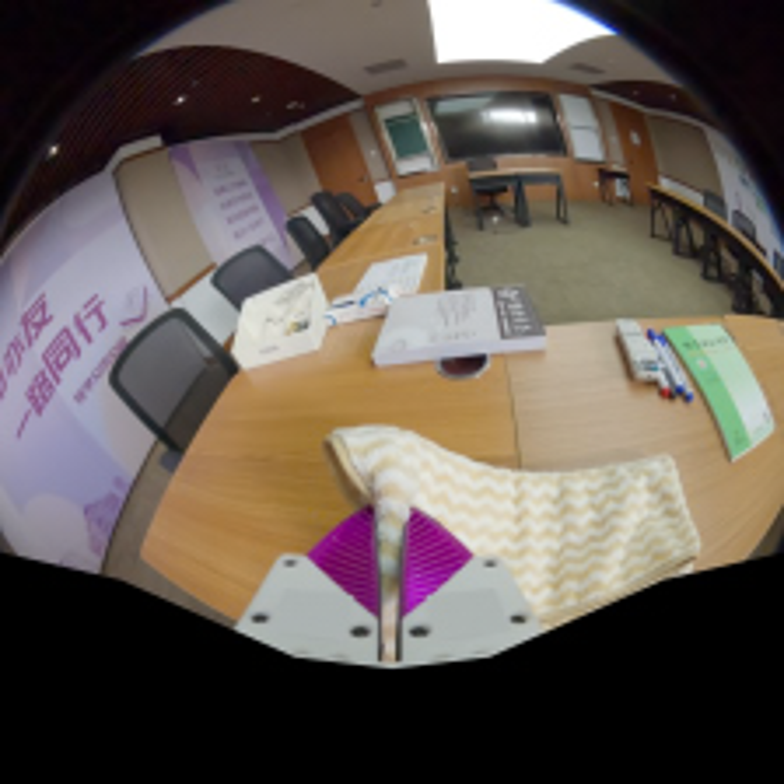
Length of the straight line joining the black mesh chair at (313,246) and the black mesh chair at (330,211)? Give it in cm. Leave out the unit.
74.2
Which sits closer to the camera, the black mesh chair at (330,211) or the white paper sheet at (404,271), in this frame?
white paper sheet
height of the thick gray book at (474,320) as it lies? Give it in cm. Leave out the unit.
2.7
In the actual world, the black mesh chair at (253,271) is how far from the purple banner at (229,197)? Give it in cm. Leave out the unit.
270.0
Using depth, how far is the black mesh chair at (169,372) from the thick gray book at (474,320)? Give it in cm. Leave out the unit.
104.9
